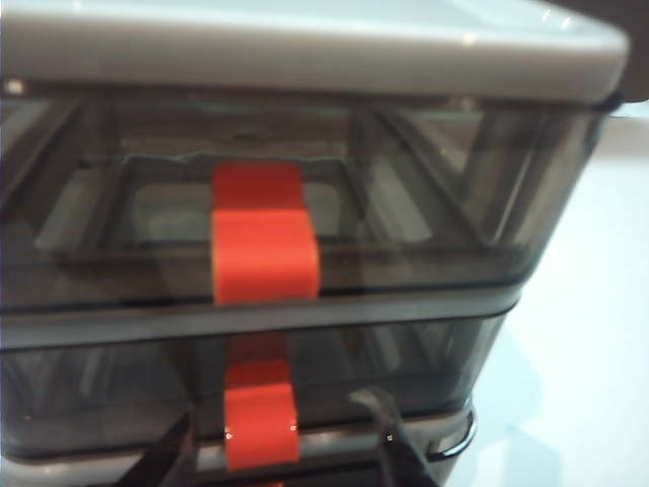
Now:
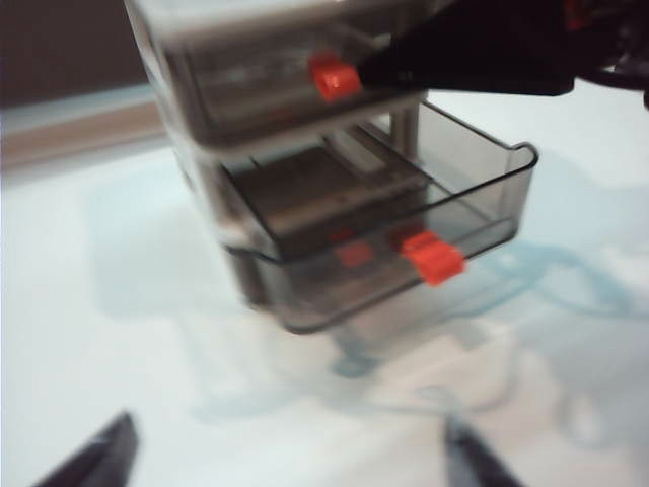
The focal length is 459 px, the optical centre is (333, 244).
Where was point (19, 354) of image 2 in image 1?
out of view
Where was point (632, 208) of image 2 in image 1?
out of view
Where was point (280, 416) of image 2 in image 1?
out of view
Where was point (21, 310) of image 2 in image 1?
out of view
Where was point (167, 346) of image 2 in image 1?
out of view
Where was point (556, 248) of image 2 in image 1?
out of view
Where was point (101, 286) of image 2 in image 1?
out of view
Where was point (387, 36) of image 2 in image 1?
moved
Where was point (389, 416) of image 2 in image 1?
out of view
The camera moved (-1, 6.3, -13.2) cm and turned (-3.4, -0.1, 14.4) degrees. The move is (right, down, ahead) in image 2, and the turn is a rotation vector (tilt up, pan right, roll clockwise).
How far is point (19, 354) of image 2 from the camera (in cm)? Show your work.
Match in image 1: out of view, so can't triangulate
Estimated depth ≈ 28.5 cm
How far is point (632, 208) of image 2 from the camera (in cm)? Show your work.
Match in image 1: out of view, so can't triangulate
Estimated depth ≈ 32.3 cm
